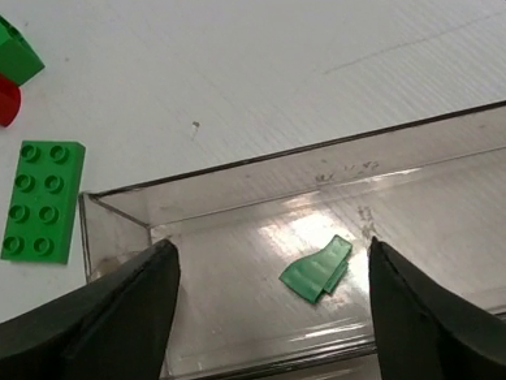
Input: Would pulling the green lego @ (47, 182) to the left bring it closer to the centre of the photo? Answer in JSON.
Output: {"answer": "no"}
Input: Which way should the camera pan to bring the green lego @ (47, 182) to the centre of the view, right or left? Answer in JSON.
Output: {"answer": "left"}
